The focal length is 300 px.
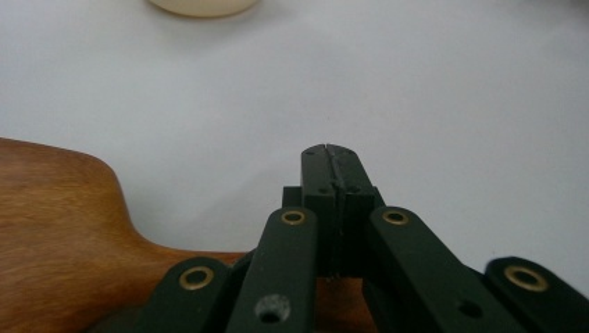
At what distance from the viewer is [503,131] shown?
191 mm

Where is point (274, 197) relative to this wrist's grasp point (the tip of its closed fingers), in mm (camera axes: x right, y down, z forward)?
(-20, 13, 32)

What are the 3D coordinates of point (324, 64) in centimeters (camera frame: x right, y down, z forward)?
(2.1, -7.2, 21.3)

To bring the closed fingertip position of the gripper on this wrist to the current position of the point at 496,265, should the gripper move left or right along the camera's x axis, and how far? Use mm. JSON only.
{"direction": "right", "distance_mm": 31}

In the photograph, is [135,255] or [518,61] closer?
[135,255]

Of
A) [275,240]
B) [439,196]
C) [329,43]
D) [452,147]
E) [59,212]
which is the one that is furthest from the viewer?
[329,43]

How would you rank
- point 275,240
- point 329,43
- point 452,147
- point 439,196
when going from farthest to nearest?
point 329,43
point 452,147
point 439,196
point 275,240

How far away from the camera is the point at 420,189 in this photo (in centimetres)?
15.6

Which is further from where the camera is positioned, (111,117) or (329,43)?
(329,43)

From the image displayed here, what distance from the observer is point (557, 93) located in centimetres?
22.1

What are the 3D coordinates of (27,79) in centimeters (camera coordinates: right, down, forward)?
(-15.5, -5.1, 17.4)

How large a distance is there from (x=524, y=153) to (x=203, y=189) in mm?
187

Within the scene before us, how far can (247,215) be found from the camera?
0.136 metres

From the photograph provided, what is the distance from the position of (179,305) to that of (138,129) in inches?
5.19

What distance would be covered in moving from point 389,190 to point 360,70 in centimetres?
10.0

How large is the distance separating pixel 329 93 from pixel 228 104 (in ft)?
0.212

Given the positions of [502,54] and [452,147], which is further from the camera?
[502,54]

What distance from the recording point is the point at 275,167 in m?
0.154

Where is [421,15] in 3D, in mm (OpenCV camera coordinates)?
(116, -139, 275)

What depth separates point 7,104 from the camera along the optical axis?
0.528 ft

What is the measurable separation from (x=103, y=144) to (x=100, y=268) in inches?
3.51

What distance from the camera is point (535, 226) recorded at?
0.493 ft

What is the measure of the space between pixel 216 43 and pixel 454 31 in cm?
20.5

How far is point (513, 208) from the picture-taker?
0.510 feet

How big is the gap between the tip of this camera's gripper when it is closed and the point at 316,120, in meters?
0.073

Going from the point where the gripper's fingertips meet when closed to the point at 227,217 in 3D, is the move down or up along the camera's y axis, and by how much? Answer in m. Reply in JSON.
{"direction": "down", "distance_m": 0.021}

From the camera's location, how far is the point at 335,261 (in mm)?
85
